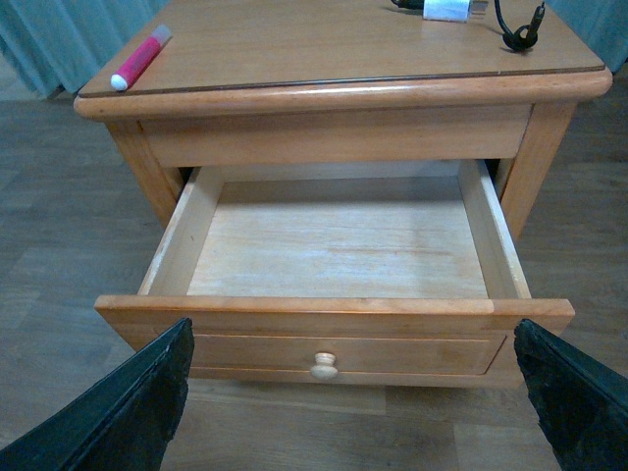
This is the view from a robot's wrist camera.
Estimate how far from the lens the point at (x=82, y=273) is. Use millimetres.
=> 892 millimetres, roughly.
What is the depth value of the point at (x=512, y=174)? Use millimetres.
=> That's 411 millimetres.
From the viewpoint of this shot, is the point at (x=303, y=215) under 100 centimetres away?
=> Yes.
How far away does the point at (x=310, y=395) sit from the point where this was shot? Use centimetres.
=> Depth: 65.2 centimetres.
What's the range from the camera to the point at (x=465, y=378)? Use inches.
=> Around 13.9 inches.
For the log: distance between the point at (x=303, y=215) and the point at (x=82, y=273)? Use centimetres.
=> 65.7 centimetres
